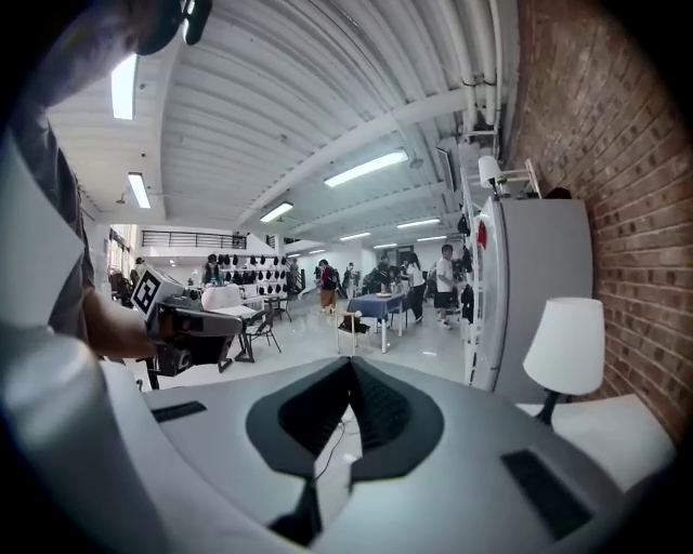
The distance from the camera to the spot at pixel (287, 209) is 3.0 m.
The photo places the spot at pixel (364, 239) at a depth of 5.0 m.
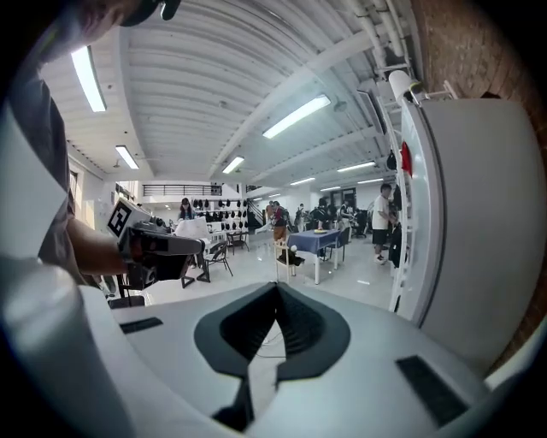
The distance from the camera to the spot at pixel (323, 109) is 1.8 m.
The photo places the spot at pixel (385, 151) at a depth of 2.9 m.
